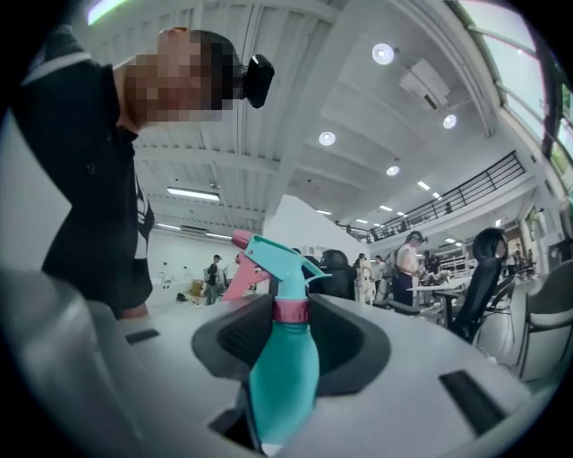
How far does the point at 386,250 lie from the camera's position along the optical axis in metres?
4.551

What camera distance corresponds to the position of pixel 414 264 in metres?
1.152

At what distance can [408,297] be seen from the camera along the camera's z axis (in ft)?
3.490

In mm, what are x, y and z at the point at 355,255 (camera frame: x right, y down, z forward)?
(1827, 789, 3568)

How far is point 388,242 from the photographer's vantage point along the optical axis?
451.9 centimetres

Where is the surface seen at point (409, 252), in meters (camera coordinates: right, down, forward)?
(1.297, 0.276, 1.190)

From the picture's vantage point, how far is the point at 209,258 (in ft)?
14.899

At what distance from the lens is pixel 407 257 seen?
3.879 ft

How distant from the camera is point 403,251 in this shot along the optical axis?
4.060ft

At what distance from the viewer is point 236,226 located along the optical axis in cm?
453.2

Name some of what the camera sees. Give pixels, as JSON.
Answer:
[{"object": "pink collar", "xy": [290, 310]}, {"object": "teal nozzle", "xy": [289, 268]}, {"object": "pink trigger", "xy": [244, 275]}]
